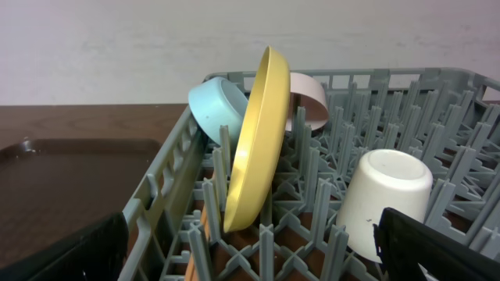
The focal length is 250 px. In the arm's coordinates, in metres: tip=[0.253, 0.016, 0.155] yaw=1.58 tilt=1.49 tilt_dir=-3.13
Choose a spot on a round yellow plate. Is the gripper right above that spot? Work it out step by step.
Round yellow plate: pixel (264, 120)
Going straight down, the gripper lands: below the picture
Gap right in the picture: about 0.011 m
Gap up in the picture: about 0.094 m
Picture right, in the arm's axes = (cos(yaw), sin(yaw)) = (cos(1.58), sin(1.58)) = (-0.009, 1.000)
Picture up, in the arm's axes = (-sin(yaw), cos(yaw)) = (-1.000, -0.009)
Move = gap right * picture right + gap up * picture up = 0.011 * (-0.009, 1.000) + 0.094 * (-1.000, -0.009) = (-0.094, 0.010) m
Goal = tip + move = (0.253, 0.016) + (-0.094, 0.010) = (0.159, 0.026) m
Length of the move = sqrt((-0.094)^2 + 0.010^2) = 0.095 m
Lined up (within 0.02 m)? 0.095 >= 0.02, so no
